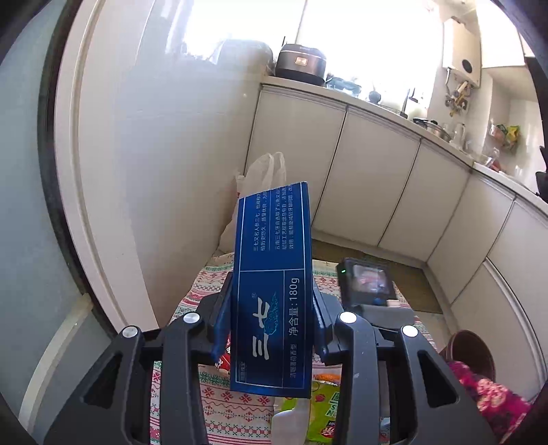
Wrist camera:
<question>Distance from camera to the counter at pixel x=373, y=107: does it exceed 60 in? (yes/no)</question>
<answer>No</answer>
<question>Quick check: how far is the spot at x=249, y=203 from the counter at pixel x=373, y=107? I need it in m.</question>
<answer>0.951 m</answer>
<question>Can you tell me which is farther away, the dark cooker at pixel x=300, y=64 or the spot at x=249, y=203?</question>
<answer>The dark cooker at pixel x=300, y=64</answer>
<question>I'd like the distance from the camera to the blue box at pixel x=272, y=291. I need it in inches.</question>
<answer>3.8 in</answer>
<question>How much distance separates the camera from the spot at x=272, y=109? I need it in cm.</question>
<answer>86.6 cm</answer>
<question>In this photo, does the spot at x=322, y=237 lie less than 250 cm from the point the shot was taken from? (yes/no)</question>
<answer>Yes</answer>
